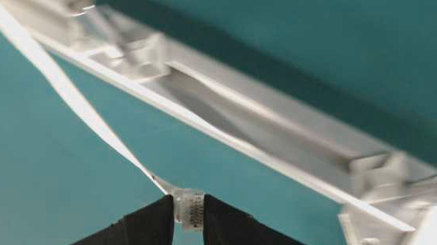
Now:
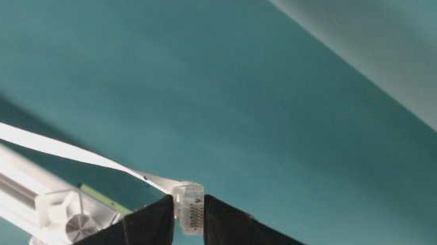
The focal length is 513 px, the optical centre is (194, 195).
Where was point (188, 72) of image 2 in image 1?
out of view
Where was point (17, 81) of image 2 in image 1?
[303, 46]
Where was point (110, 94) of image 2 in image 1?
[404, 49]
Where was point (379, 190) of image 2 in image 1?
out of view
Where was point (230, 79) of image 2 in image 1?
out of view
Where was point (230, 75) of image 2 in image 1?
out of view
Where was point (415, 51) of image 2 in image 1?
out of view
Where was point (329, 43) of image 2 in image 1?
out of view
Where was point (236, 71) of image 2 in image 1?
out of view
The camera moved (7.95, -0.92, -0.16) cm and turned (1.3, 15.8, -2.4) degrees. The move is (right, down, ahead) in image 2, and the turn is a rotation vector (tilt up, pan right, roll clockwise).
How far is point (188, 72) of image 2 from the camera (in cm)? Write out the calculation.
Same point in image 1: out of view, so can't triangulate
Estimated depth ≈ 28.4 cm
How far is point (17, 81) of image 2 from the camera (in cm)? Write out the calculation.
Same point in image 1: (303, 46)
Lens distortion: small
Without the rotation = (303, 46) rotated by (-1.3, -15.8, 2.4) degrees = (165, 63)
Disparity in x = 165 − 17 = 148 px
Pixels from centre = 165 − 194 = -29 px
Depth = (focal length × move right − pixels from centre × move ahead) ÷ disparity = (513 × 7.95 − (-29) × (-0.16)) ÷ 148 = (4078.35 − 4.64) ÷ 148 = 4073.71 ÷ 148 = 27.5 cm
